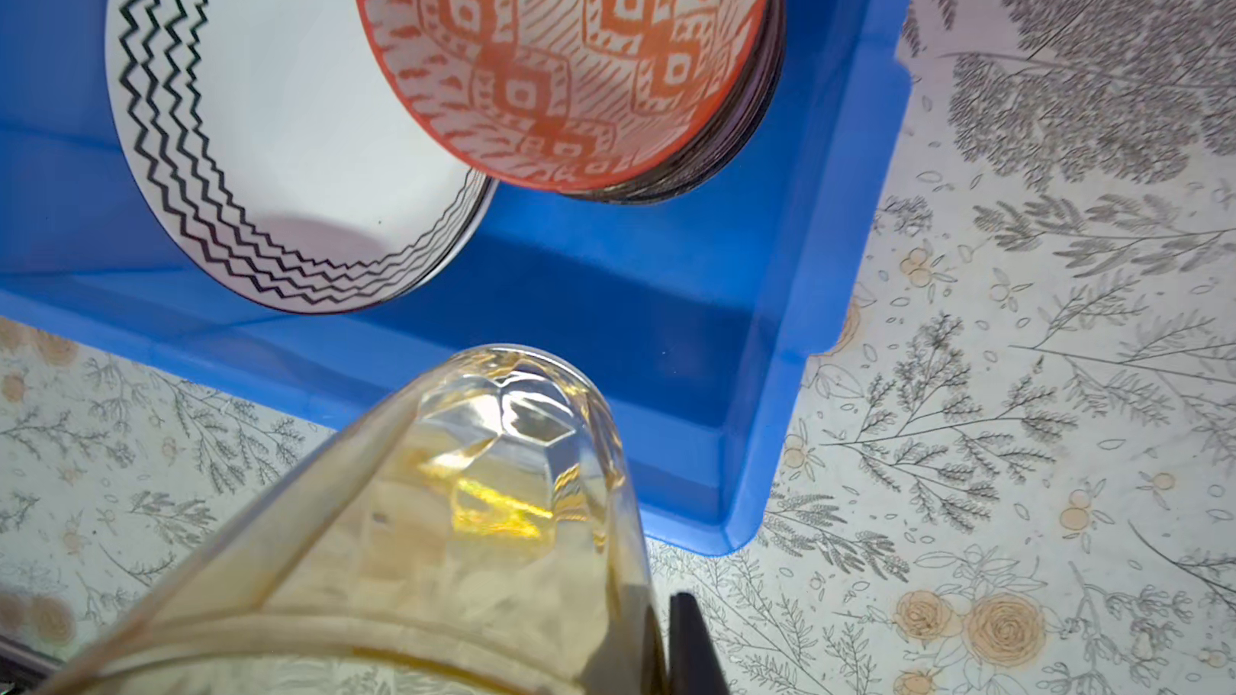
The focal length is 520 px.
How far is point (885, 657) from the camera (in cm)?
28.3
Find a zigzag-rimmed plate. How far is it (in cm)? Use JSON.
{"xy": [296, 181], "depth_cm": 27.7}
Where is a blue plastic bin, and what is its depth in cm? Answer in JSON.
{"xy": [688, 296], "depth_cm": 27.0}
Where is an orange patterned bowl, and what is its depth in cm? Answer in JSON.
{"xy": [561, 13], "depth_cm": 18.6}
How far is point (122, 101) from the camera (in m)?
0.25
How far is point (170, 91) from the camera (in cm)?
26.3
